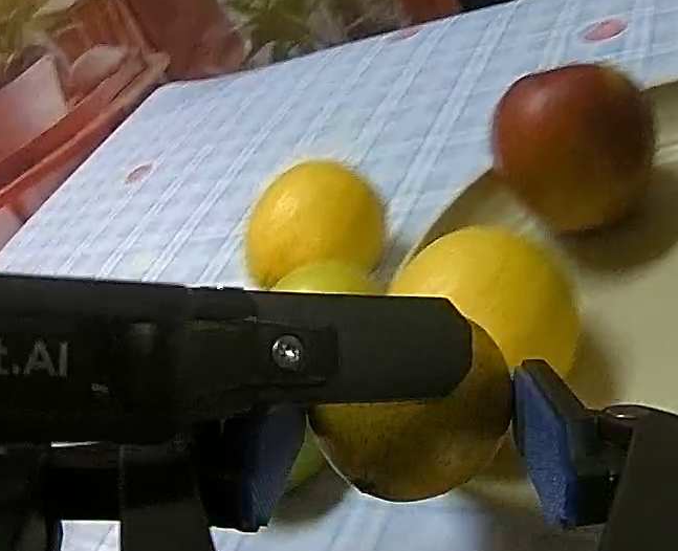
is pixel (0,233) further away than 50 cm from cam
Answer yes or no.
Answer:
Yes.
